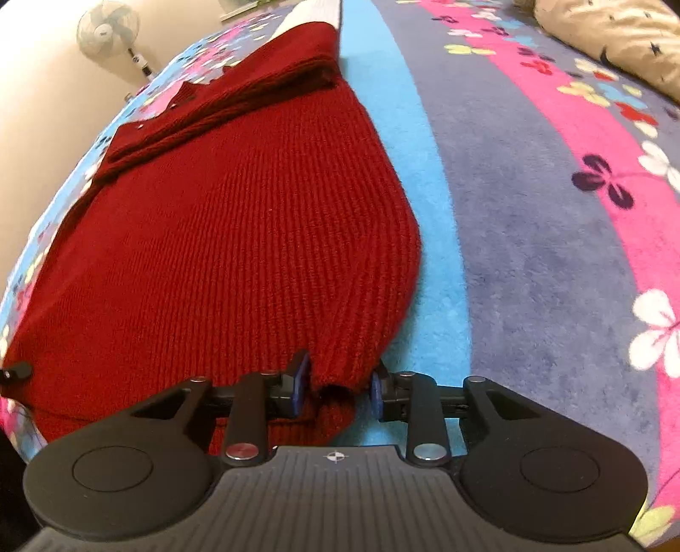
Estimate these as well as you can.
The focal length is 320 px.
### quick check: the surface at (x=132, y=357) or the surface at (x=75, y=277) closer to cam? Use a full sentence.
The nearer to the camera, of the surface at (x=132, y=357) and the surface at (x=75, y=277), is the surface at (x=132, y=357).

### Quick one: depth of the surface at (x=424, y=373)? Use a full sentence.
In this image, the depth of the surface at (x=424, y=373) is roughly 15 centimeters.

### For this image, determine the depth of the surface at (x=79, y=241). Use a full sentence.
The z-distance from the camera to the surface at (x=79, y=241) is 33 centimeters.

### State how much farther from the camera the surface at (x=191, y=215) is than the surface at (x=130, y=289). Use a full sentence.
Along the optical axis, the surface at (x=191, y=215) is offset behind the surface at (x=130, y=289) by 4 centimeters.

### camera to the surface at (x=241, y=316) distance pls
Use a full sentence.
The estimated depth of the surface at (x=241, y=316) from the camera is 17 centimeters.

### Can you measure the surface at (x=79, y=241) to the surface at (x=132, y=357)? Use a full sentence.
distance from the surface at (x=79, y=241) to the surface at (x=132, y=357) is roughly 29 centimeters

